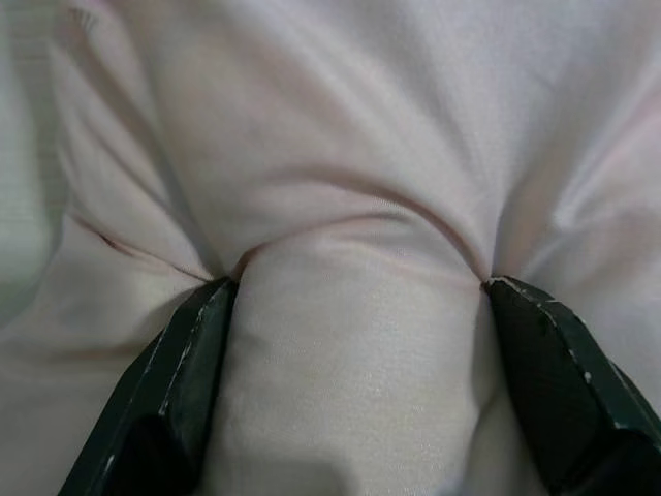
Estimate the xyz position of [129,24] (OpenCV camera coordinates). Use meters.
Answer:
(-0.039, -0.042, 0.079)

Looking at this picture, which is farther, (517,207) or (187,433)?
(517,207)

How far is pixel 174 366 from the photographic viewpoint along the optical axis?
0.232 ft

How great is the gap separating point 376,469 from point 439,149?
0.062 meters

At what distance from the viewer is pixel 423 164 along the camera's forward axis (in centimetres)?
8.5

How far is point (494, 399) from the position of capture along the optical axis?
91mm

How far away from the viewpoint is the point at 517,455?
84mm

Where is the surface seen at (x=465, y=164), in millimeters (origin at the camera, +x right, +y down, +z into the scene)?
(28, -17, 88)

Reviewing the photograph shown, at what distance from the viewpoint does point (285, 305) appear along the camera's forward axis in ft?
0.275

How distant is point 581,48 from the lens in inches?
3.30

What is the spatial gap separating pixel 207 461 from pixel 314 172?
0.057 meters

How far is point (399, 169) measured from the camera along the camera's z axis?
8.3cm

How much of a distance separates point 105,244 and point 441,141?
7.9cm

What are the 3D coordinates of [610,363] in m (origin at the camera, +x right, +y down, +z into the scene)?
(0.047, 0.020, 0.071)

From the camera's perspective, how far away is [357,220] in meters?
0.086

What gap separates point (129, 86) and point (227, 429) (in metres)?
0.070

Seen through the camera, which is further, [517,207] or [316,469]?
[517,207]

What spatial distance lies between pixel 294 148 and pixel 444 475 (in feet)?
0.222

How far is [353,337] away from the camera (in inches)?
3.17

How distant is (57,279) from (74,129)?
37 mm

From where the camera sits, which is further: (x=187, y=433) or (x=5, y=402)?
(x=5, y=402)
